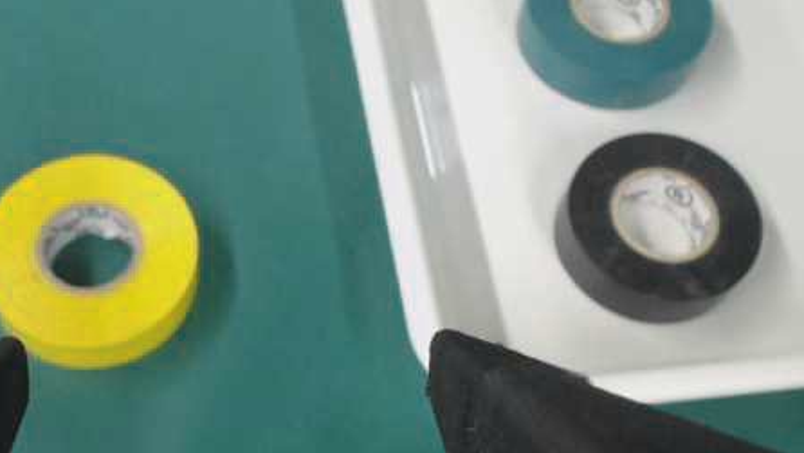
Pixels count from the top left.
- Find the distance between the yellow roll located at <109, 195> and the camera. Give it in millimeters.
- 401 mm.
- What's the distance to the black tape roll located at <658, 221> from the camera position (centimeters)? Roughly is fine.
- It's 40 cm away.
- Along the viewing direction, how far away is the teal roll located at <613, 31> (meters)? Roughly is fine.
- 0.44 m.
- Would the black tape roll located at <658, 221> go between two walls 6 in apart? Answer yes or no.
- Yes.
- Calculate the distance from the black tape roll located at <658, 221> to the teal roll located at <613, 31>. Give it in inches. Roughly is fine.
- Just about 3 in.
